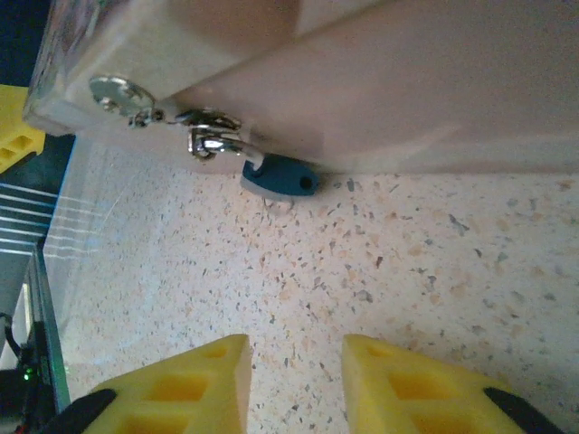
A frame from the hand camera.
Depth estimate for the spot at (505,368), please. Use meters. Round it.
Depth: 0.08 m.
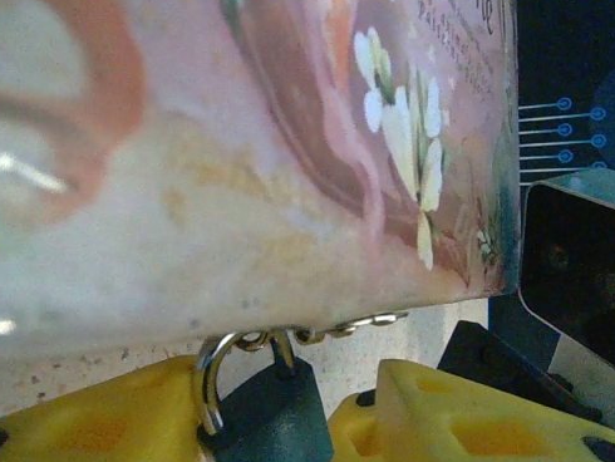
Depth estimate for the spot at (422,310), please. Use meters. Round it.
Depth: 0.38 m.
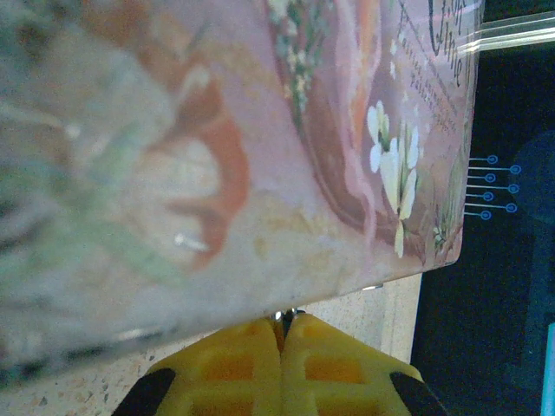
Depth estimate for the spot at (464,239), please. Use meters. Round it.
Depth: 0.65 m.
